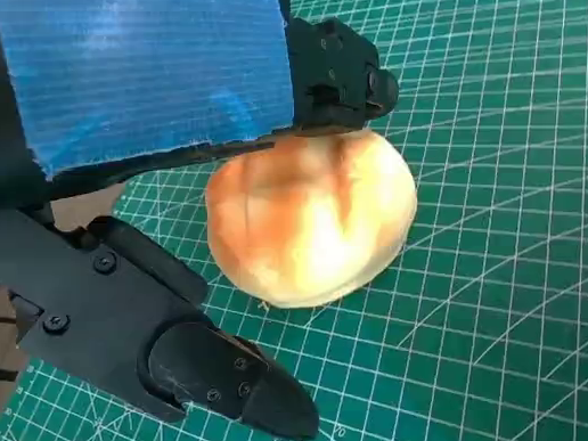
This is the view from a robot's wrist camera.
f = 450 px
**Question:** How far into the scene is the spot at <235, 135>, counting from the camera? (in cm)
**Answer:** 7.4

**Question:** How far into the scene is the spot at <266, 340>, counting from the camera? (in cm)
**Answer:** 17.3

**Question:** How far into the scene is the spot at <444, 223>, counting from the camera? (in cm)
**Answer:** 16.9

**Question:** How far into the scene is the spot at <204, 427>, counting from the camera? (in cm)
**Answer:** 16.5

**Question:** How far into the scene is the spot at <513, 270>, counting from the camera? (in cm)
**Answer:** 15.1

**Question:** How far into the scene is the spot at <201, 262>, counting from the camera? (in cm)
**Answer:** 20.5

**Question:** Depth to the spot at <54, 393>, please. (in cm)
**Answer:** 19.9

**Question:** Say how far the spot at <266, 340> is from the spot at <235, 135>. (in cm)
**Answer:** 11.6

